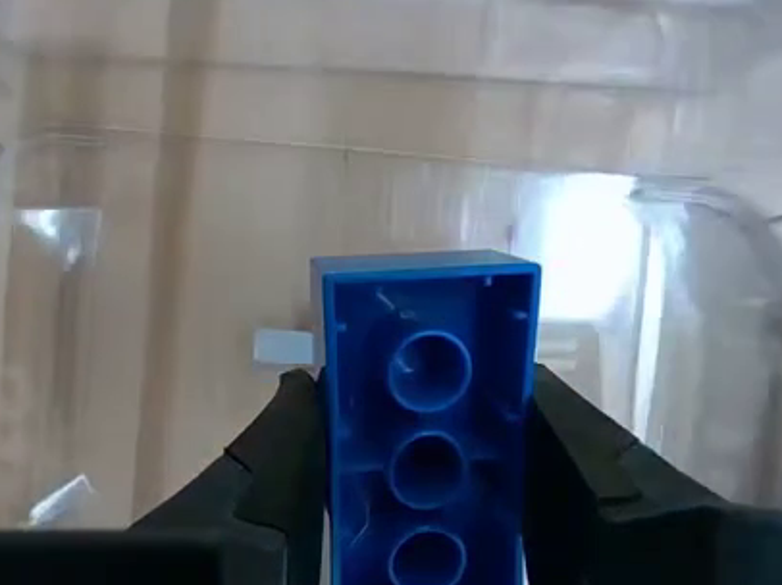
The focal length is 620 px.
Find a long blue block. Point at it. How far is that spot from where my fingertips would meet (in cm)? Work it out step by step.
Where the fingertips would meet: at (389, 402), depth ≈ 10.9 cm
Long blue block: at (428, 420), depth ≈ 8.7 cm
Ahead = object depth - fingertip depth = 8.7 - 10.9 = -2.2 cm
Right of the fingertips ≈ 0.3 cm
Down from the fingertips ≈ -0.1 cm
Distance = √(ahead² + right² + down²) = √((-2.2)² + 0.3² + (-0.1)²) = 2.2 cm
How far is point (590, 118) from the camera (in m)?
0.16
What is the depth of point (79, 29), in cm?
17.1
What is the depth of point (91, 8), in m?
0.17
